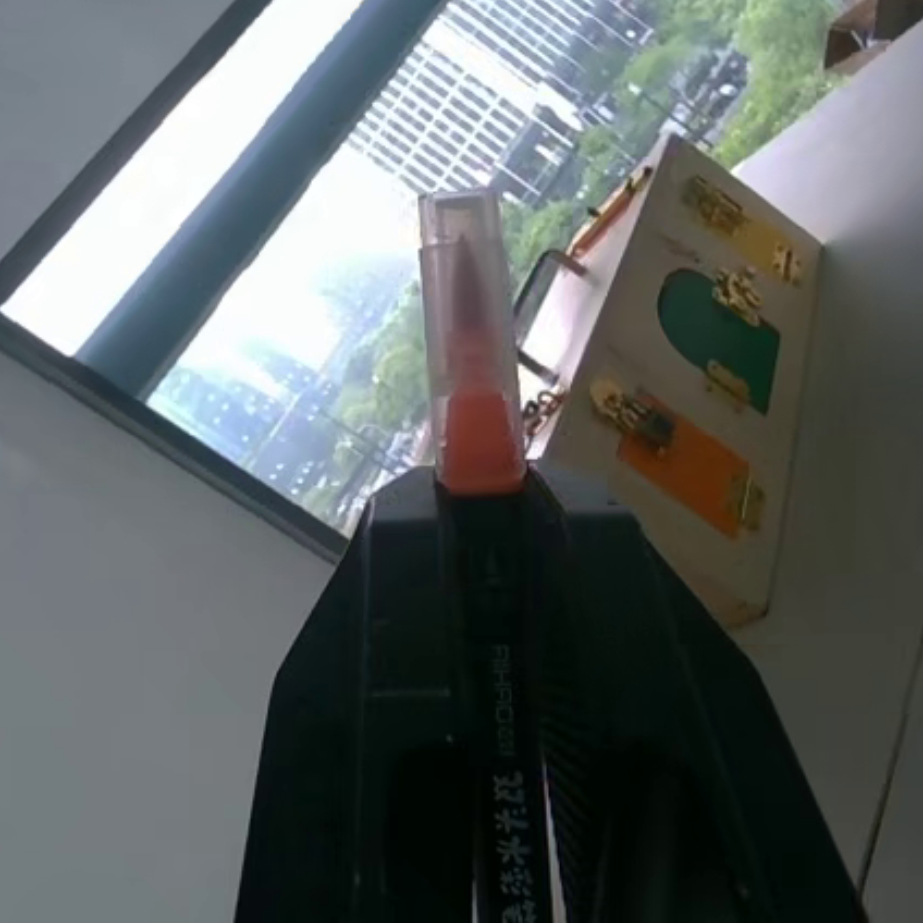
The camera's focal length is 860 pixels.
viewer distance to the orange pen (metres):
0.095
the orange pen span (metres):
0.035
